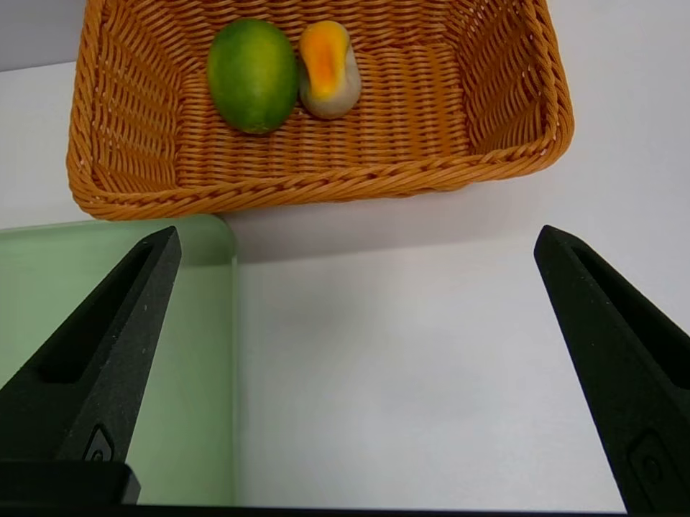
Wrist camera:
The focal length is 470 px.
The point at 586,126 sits 38.3 centimetres from the camera.
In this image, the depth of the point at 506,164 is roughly 26.4 centimetres.
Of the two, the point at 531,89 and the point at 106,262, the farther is the point at 106,262.
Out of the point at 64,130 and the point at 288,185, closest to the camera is the point at 288,185.
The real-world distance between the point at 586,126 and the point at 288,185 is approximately 26.0 centimetres.
